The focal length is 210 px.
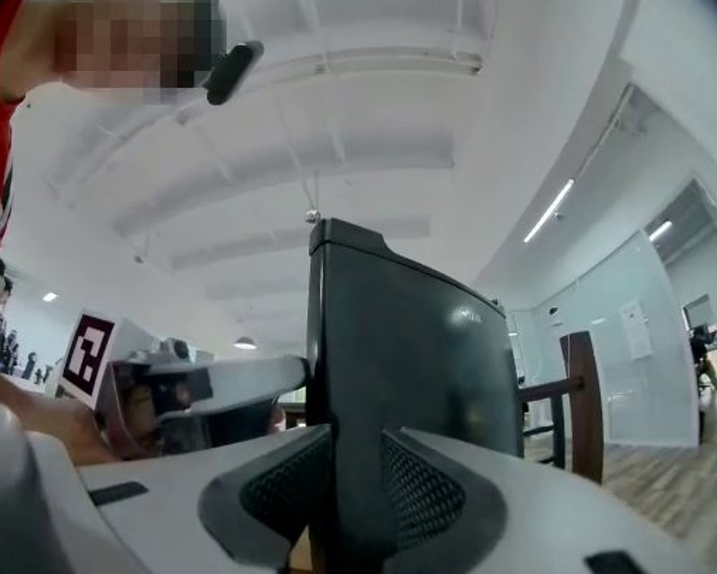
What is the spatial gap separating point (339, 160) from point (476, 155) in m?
1.623

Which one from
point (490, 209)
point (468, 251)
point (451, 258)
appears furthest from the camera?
point (451, 258)

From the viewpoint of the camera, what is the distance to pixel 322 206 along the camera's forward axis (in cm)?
339.5

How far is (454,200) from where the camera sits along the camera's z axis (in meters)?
2.678

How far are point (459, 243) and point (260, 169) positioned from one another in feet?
9.225

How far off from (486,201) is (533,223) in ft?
1.819

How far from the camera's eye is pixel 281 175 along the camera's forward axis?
2708mm

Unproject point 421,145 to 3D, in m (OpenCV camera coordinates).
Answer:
(0.786, -1.802, 2.461)

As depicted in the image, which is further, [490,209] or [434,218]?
[434,218]

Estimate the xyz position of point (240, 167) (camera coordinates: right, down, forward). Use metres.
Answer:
(-1.569, -1.645, 2.545)

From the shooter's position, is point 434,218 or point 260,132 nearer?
point 260,132

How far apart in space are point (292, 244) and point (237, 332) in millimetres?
4338

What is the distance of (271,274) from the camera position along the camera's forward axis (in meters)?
4.814

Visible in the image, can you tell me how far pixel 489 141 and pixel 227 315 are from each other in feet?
23.623

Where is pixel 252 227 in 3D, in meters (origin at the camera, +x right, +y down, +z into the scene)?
(-1.895, -1.112, 3.645)

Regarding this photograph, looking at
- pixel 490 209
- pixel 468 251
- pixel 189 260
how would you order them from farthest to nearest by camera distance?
pixel 189 260 > pixel 468 251 > pixel 490 209

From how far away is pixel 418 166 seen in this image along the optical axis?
257.5 centimetres

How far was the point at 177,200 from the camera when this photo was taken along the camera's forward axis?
2737mm

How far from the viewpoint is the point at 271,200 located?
3180 mm

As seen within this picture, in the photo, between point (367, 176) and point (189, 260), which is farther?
point (189, 260)

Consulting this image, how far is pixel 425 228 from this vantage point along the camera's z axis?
3.930m

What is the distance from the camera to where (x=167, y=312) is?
15.743 ft

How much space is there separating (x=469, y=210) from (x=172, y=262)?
19.308 ft
